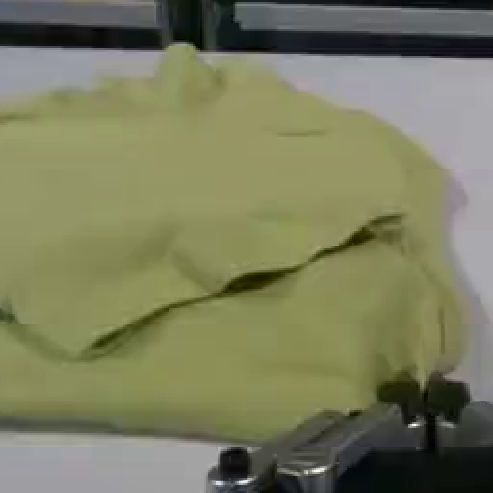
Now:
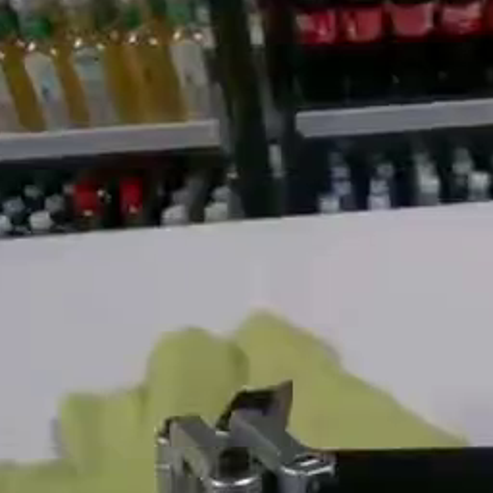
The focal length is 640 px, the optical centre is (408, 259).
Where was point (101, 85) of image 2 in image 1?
out of view
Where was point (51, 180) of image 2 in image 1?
out of view
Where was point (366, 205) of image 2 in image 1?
hidden
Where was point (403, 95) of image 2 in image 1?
out of view
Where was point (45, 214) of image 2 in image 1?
out of view
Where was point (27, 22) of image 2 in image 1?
out of view
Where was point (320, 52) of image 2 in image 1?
out of view
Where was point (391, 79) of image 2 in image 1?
out of view
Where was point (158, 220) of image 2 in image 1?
hidden
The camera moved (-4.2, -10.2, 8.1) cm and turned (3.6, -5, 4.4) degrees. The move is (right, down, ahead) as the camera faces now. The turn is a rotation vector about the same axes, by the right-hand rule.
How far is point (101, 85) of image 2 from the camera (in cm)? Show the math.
In image 1: out of view, so can't triangulate
Depth by eye ≈ 94.5 cm
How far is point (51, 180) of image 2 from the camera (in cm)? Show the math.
In image 1: out of view, so can't triangulate
Depth by eye ≈ 117.9 cm
